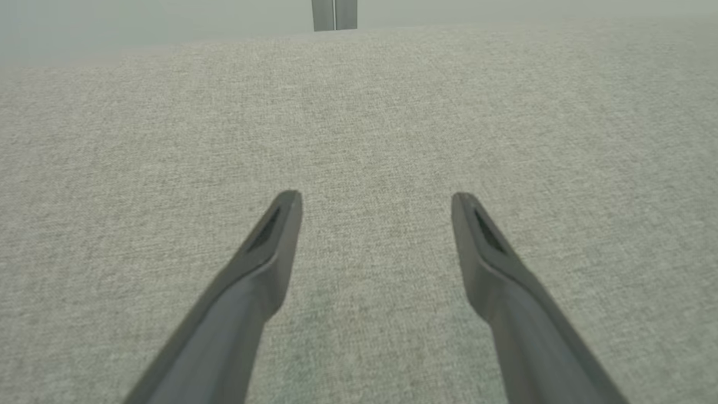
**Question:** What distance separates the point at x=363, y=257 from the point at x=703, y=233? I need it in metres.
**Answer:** About 0.140 metres apart.

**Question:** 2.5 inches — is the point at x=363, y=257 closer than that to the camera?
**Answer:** nope

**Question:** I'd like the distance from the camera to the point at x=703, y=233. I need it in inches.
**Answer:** 5.8 inches.

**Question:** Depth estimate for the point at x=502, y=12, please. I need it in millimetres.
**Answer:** 640 millimetres from the camera.

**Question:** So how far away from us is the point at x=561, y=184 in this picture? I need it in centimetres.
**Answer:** Somewhere near 16.6 centimetres.

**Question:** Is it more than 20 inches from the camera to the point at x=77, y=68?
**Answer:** nope

